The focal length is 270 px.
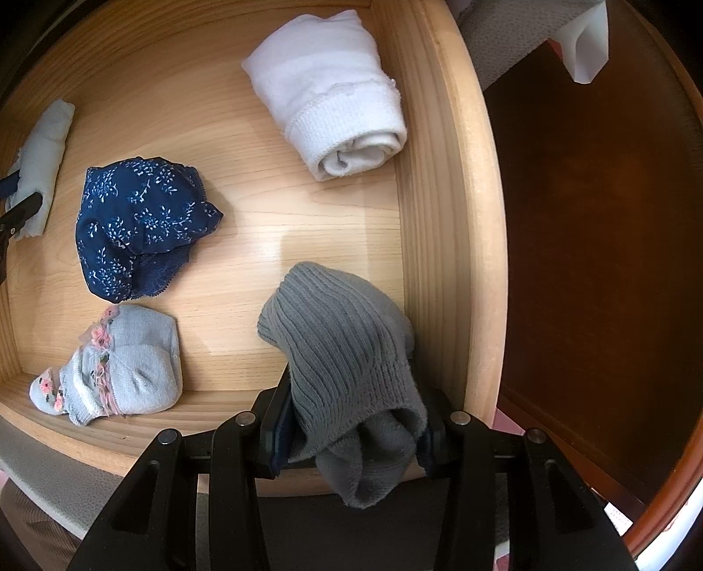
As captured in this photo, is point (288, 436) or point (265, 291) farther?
point (265, 291)

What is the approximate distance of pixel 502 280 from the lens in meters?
0.091

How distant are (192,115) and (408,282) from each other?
0.194 metres

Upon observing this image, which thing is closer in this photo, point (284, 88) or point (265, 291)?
point (284, 88)

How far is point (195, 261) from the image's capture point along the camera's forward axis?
156mm

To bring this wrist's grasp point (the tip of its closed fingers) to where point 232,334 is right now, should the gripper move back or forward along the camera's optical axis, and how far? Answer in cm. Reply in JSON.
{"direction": "forward", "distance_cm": 3.7}

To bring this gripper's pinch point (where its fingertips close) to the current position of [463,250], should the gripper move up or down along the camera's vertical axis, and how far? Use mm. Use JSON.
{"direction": "up", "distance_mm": 55}

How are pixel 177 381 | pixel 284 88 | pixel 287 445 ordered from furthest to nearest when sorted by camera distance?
1. pixel 177 381
2. pixel 284 88
3. pixel 287 445

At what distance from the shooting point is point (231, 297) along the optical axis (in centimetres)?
16.2

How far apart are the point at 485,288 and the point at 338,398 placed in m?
0.066

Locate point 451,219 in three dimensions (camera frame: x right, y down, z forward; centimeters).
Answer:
(4.2, -3.2, 10.3)

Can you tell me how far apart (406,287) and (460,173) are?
9.1 cm

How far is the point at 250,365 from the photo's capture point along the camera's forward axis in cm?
17.1

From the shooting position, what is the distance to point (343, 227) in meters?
0.164

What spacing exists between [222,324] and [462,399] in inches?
5.81

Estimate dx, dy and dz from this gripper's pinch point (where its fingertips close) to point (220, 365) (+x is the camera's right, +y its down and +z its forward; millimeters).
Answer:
(-89, 11, 39)

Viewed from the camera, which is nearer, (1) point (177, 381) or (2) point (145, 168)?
(2) point (145, 168)

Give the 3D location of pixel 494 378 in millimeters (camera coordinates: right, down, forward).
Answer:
(61, 34, 98)

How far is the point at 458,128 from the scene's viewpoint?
0.277 feet

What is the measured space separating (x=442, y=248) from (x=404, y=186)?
5.9 centimetres

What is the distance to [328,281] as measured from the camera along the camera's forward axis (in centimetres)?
10.8

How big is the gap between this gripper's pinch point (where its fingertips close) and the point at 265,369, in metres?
0.073

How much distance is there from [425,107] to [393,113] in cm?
1.7

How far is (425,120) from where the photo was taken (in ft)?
0.355

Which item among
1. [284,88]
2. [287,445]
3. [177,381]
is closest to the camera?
[287,445]

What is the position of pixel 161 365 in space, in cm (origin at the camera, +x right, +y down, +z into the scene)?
(-11.7, 4.3, 13.7)

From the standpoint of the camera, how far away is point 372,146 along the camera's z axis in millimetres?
121
